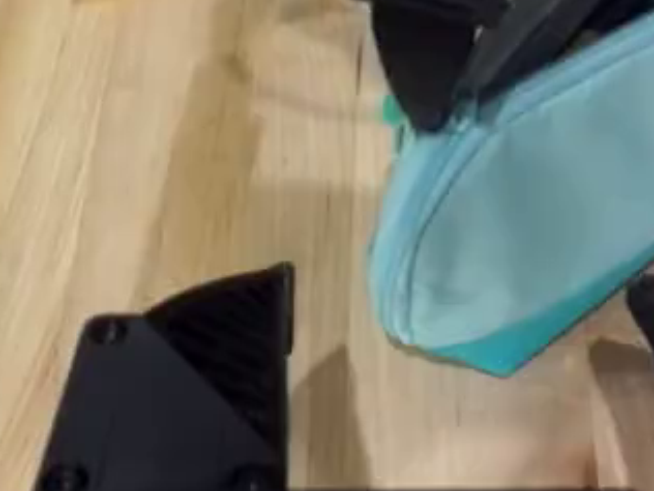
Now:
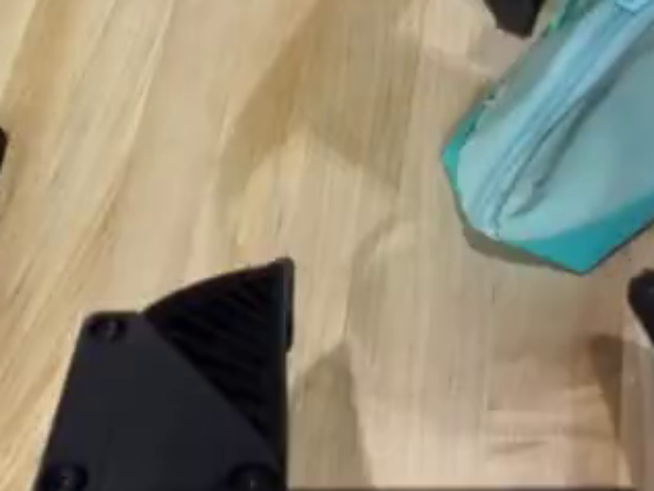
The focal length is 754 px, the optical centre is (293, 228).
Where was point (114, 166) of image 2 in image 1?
[51, 303]
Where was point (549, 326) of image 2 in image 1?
[519, 443]
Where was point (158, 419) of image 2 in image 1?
on the gripper
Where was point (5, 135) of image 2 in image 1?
out of view
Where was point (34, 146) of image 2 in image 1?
out of view
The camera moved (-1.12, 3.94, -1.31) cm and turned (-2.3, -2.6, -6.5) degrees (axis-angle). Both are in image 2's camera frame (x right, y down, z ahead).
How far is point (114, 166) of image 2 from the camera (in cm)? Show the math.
Same point in image 1: (51, 303)
Lens distortion: small
Corrected for the turn = (51, 303) rotated by (2.3, 2.6, 6.5) degrees = (84, 246)
Disparity in y = 246 - 166 = 80 px
Pixels from centre = 246 - 228 = 18 px
Depth = (focal length * move down - pixels from centre * move ahead) / disparity = (754 * 3.94 - 18 * (-1.31)) / 80 = (2970.76 - (-23.58)) / 80 = 2994.34 / 80 = 37.4 cm
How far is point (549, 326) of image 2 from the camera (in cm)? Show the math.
Same point in image 1: (519, 443)
Lens distortion: small
Corrected for the turn = (519, 443) rotated by (2.3, 2.6, 6.5) degrees = (530, 440)
Disparity in y = 440 - 326 = 114 px
Pixels from centre = 440 - 228 = 212 px
Depth = (focal length * move down - pixels from centre * move ahead) / disparity = (754 * 3.94 - 212 * (-1.31)) / 114 = (2970.76 - (-277.72)) / 114 = 3248.48 / 114 = 28.5 cm
